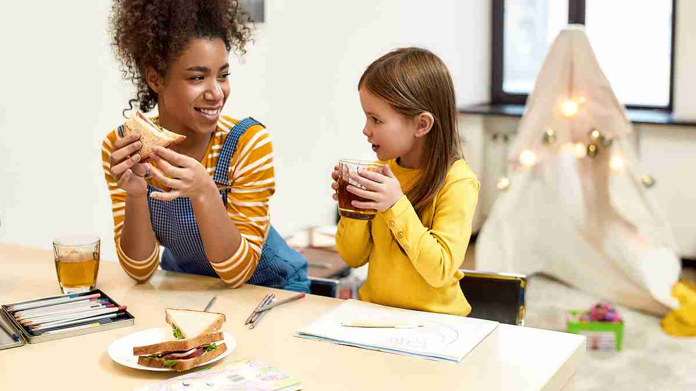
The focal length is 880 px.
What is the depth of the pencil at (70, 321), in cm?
138.6
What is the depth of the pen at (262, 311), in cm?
143.2
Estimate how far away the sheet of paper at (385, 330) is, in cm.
135.0
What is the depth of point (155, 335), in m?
1.28
